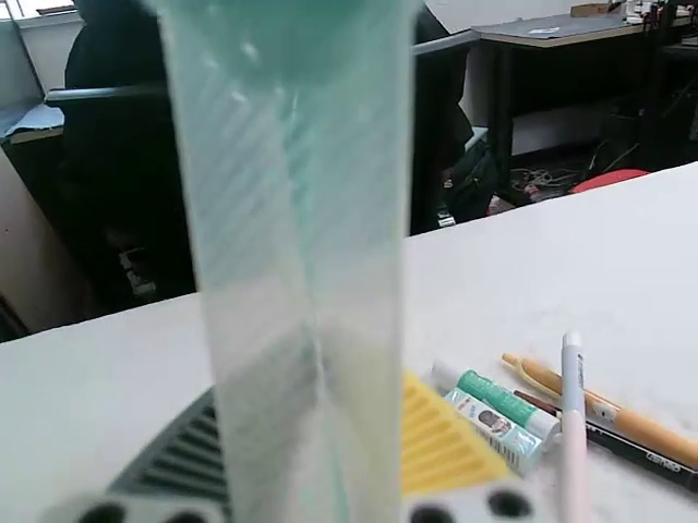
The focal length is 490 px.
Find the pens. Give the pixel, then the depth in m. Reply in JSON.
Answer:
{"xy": [611, 418], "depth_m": 0.273}

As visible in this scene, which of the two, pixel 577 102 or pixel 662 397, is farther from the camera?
pixel 577 102

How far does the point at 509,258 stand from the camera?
18.08 inches

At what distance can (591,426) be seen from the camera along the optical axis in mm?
271

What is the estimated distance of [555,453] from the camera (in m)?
0.262

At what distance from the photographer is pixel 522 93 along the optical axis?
213.0cm

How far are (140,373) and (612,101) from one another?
244.0cm

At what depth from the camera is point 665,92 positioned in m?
1.831

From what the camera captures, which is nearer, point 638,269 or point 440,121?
point 638,269

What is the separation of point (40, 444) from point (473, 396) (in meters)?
0.300

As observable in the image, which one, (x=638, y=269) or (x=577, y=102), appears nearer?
(x=638, y=269)

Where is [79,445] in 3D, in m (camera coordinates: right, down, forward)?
(-0.185, 0.124, 0.340)

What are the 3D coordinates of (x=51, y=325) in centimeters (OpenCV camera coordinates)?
(-64.0, 13.0, 106.6)

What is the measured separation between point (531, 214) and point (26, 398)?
50.1 cm

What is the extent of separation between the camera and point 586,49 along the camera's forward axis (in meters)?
2.076

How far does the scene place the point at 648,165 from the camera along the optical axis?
1.930 metres

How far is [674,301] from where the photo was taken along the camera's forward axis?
36.9cm

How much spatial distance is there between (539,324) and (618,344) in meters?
0.053

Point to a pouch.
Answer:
(289,218)
